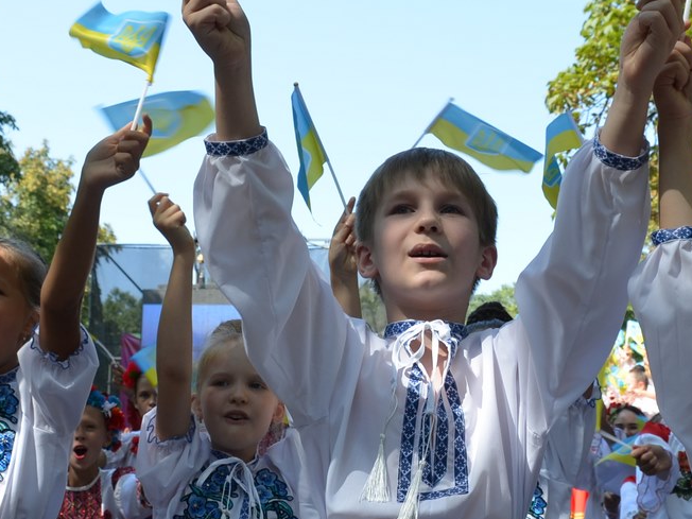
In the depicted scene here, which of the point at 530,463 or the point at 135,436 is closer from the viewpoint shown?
the point at 530,463

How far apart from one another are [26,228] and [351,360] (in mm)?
42235

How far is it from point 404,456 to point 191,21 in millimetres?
917

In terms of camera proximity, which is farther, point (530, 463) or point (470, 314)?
point (470, 314)

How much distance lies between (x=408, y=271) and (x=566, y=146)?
2.84 metres

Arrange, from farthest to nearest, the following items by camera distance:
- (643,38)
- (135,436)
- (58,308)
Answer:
(135,436) > (58,308) > (643,38)

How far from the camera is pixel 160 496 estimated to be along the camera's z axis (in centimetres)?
457

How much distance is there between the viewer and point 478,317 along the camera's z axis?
419 cm

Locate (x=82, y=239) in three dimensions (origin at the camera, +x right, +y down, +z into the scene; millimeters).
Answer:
(-654, -49, 3618)

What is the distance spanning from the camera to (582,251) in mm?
2654

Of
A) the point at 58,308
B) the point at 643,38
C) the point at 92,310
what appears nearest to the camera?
the point at 643,38

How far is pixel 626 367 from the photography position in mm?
14036

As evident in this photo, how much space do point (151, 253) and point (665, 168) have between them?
1428 cm

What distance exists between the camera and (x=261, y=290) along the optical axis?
107 inches

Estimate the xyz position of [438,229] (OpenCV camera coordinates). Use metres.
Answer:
(0.20, -0.06, 2.96)

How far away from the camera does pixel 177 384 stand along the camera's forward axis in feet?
14.7

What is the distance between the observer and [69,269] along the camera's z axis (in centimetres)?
371

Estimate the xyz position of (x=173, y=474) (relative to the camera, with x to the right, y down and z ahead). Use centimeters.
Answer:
(-54, 68, 455)

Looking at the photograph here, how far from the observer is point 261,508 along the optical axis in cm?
449

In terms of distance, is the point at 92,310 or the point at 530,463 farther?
the point at 92,310

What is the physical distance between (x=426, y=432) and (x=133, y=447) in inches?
122

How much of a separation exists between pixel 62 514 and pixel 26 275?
1.63 metres

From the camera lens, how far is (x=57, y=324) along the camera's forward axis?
388 cm
